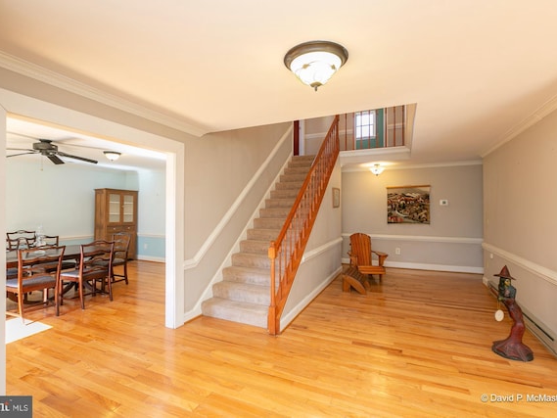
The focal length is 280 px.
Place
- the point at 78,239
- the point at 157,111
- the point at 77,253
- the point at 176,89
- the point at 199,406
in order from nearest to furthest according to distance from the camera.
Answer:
the point at 199,406 → the point at 176,89 → the point at 157,111 → the point at 77,253 → the point at 78,239

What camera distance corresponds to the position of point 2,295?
1913 mm

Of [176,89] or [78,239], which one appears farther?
[78,239]

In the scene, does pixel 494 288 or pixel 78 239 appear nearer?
pixel 494 288

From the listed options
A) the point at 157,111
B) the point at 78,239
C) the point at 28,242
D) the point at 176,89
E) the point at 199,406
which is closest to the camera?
the point at 199,406

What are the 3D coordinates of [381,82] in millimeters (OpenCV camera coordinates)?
(832, -1022, 2306)

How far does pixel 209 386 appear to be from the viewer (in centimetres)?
225

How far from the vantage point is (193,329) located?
3280mm

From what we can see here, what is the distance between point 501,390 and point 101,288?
17.5 ft

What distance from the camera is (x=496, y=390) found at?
217 centimetres

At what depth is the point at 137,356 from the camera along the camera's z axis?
269 cm

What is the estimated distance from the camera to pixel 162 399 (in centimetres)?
210

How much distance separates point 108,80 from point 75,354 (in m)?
2.52

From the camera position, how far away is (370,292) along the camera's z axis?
182 inches

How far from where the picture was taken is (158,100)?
8.80 feet

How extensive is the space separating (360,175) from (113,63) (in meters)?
5.67

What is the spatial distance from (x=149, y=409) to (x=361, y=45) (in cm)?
283

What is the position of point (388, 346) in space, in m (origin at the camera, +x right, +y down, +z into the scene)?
(1.10, 1.37, 2.86)

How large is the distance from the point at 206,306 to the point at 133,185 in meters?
5.51

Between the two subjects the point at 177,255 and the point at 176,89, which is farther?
the point at 177,255

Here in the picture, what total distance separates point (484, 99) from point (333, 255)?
11.7 feet

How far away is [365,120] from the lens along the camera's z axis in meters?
7.15

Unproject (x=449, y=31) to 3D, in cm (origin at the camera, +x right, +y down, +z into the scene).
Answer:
(99, -103, 165)
